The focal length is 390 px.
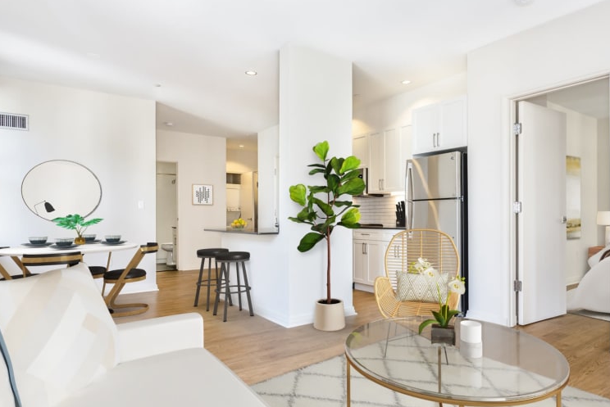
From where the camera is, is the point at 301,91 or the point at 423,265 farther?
the point at 301,91

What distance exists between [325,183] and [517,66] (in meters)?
2.09

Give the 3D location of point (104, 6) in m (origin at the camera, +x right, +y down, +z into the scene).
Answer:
(-1.57, -1.56, 3.29)

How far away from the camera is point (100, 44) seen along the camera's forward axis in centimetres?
404

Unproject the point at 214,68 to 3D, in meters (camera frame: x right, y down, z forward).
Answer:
(-1.02, -1.55, 4.62)

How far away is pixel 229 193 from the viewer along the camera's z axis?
10.0 metres

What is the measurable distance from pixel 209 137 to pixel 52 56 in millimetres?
3962

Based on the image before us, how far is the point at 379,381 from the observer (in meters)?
1.40

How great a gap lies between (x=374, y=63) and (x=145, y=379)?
382cm

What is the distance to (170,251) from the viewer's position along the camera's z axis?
858 cm

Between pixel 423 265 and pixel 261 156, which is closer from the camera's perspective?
pixel 423 265

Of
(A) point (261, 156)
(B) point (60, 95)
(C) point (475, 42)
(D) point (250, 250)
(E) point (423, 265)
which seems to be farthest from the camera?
(A) point (261, 156)

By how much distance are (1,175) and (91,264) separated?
4.72 feet

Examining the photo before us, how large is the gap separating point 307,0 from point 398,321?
2.47 meters

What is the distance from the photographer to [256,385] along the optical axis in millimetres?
2384

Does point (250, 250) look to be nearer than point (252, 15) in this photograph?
No

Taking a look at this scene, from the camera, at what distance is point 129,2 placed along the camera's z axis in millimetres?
3206

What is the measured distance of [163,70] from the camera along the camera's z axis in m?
4.73

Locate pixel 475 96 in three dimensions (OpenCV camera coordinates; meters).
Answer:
(1.72, -1.07, 3.78)

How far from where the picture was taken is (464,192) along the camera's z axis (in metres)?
3.85

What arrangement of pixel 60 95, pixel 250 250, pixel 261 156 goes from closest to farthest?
pixel 250 250
pixel 60 95
pixel 261 156

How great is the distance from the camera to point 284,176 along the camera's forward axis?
12.5ft

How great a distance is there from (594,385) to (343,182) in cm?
246
